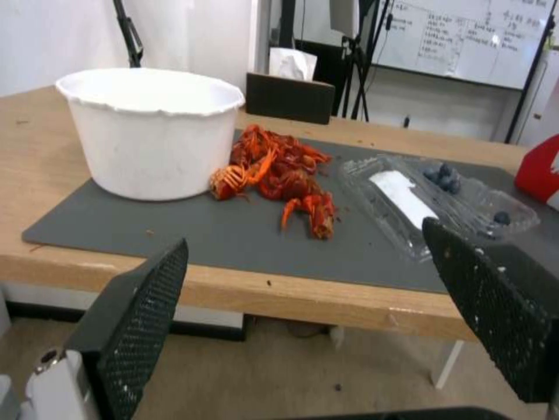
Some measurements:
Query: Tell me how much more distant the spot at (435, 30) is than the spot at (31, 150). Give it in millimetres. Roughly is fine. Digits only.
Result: 1998
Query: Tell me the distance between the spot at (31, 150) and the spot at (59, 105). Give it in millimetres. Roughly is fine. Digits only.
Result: 218
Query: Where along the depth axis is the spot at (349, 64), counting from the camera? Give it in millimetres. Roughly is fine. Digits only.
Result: 2122
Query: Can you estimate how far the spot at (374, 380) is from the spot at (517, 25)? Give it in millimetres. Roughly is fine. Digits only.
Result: 2779
